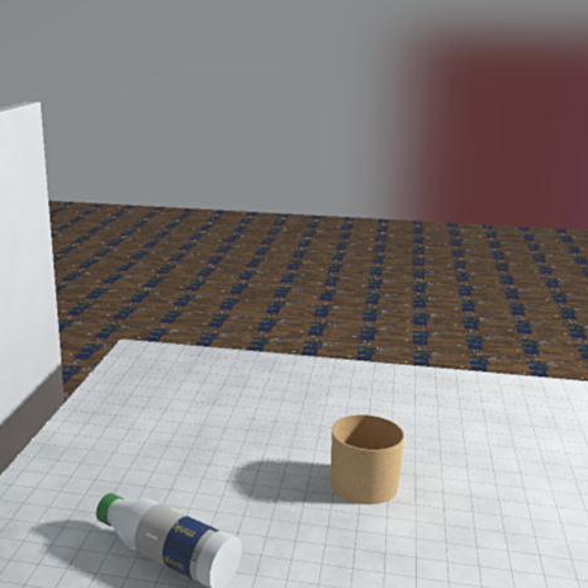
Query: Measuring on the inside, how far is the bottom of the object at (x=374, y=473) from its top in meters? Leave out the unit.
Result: 0.061
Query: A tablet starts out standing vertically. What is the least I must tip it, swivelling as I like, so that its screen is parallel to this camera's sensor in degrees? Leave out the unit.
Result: 20
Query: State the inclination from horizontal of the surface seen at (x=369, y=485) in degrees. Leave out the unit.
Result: 88
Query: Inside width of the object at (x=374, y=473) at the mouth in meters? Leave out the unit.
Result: 0.074
